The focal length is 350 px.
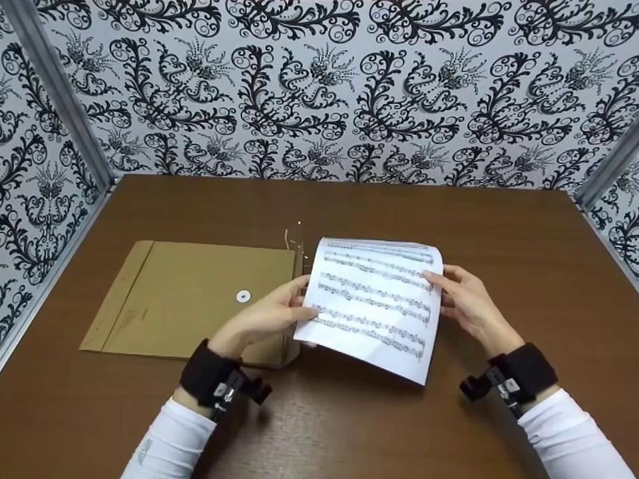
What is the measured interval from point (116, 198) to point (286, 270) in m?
0.461

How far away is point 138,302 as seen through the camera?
1.975 feet

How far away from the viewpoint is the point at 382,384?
1.787 ft

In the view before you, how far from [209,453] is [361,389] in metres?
0.234

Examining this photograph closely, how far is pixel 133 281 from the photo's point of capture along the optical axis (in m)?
0.632

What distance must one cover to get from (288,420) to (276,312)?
6.96 inches

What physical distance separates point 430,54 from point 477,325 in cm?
47.0

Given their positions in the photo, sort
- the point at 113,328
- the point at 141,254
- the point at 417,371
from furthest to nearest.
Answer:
the point at 141,254 > the point at 113,328 > the point at 417,371

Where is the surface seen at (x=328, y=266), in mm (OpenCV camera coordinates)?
(13, 42, 539)

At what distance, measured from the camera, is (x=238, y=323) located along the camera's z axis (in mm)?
427

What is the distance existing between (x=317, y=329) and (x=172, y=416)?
0.669 ft

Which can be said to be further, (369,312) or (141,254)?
(141,254)

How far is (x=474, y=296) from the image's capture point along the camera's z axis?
1.686 feet

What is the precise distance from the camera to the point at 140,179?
848mm

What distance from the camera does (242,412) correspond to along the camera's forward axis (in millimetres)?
497

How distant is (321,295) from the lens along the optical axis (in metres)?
0.513

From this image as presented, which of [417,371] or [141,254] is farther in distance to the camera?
[141,254]

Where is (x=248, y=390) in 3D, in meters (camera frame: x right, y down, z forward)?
(-0.092, 0.194, 0.441)

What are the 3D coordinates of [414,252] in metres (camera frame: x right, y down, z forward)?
(0.162, 0.022, 0.605)

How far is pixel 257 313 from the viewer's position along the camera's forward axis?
1.423ft

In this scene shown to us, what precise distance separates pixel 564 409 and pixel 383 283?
0.256 metres

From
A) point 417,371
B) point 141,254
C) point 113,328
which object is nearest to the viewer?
point 417,371
